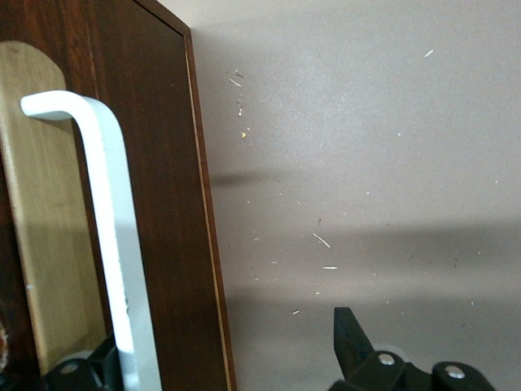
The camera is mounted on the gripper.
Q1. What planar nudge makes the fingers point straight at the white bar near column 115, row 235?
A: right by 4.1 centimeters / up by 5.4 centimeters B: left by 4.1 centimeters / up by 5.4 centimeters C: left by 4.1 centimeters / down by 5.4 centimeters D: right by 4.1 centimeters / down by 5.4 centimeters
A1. B

